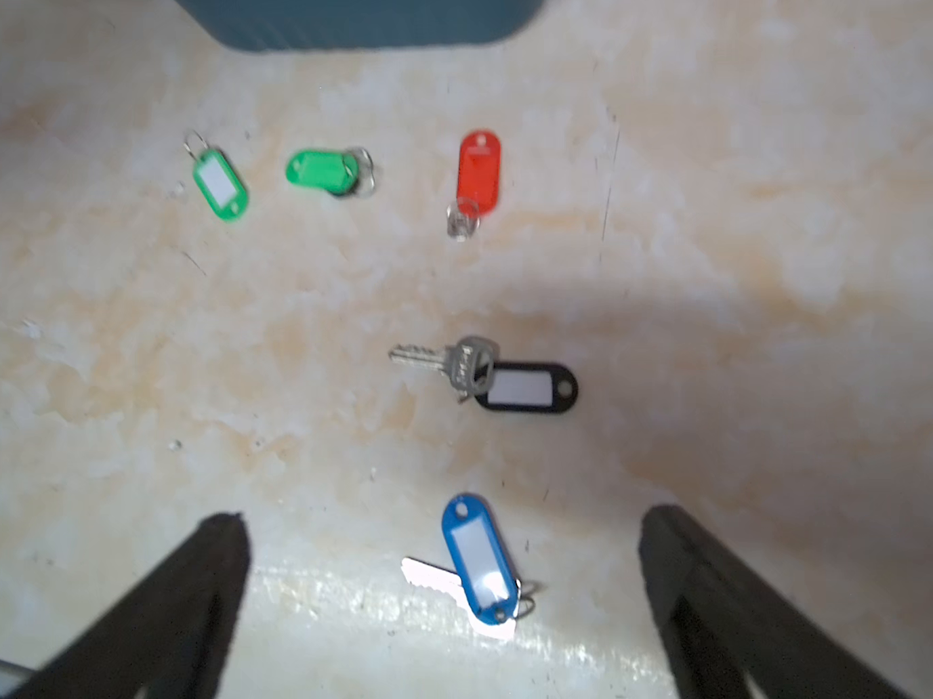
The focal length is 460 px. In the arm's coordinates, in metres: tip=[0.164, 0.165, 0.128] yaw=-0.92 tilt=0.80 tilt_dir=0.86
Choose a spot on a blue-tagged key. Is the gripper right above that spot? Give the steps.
Blue-tagged key: pixel (480, 552)
Where the gripper would land: (497, 492)
Error right in the image ≈ -0.008 m
Error up in the image ≈ -0.023 m
Image right, in the arm's axes = (cos(yaw), sin(yaw)) = (cos(-0.92), sin(-0.92)) = (0.606, -0.796)
Image up, in the arm's axes = (-sin(yaw), cos(yaw)) = (0.796, 0.606)
Move = error right × image right + error up × image up = -0.008 × (0.606, -0.796) + (-0.023) × (0.796, 0.606) = (-0.023, -0.008) m
New position = tip + move = (0.164, 0.165) + (-0.023, -0.008) = (0.141, 0.157) m
Distance to move = √((-0.023)² + (-0.008)²) = 0.024 m
Lined up (within 0.02 m)? 0.024 ≥ 0.02, so no
